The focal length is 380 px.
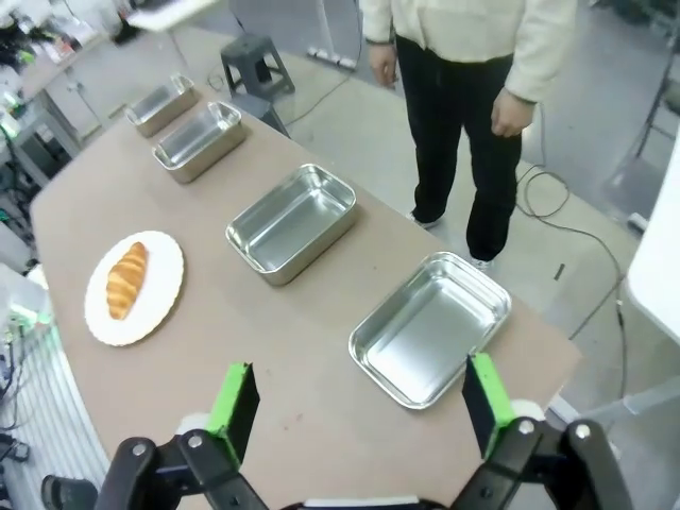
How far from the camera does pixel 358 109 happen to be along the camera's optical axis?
2.139 meters

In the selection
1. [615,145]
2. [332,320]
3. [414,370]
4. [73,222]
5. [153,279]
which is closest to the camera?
[414,370]

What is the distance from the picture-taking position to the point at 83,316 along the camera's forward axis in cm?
60.8

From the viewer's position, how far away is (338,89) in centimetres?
227.9

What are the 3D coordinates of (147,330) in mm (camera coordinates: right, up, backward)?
(-305, -107, -546)

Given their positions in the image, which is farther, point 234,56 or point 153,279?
point 234,56

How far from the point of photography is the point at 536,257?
4.772 ft

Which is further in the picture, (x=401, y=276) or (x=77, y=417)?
(x=77, y=417)

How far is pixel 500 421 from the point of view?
0.096 meters

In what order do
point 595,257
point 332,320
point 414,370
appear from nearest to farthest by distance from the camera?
1. point 414,370
2. point 332,320
3. point 595,257

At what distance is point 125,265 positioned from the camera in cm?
58.8

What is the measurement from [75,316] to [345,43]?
268.9 cm

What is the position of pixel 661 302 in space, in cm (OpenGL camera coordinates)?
(48.2, -5.9, -43.0)

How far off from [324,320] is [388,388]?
5.49 inches

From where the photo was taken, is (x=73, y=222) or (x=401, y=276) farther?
(x=73, y=222)

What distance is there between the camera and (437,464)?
399mm

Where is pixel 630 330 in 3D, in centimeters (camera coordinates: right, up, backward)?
(115.5, -27.2, -120.5)

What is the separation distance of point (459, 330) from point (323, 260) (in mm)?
222

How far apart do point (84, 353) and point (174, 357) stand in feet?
0.690

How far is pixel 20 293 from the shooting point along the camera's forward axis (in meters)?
0.763

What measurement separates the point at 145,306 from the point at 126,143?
52.5 centimetres

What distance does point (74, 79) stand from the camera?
1468mm

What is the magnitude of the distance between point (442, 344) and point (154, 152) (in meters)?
0.660
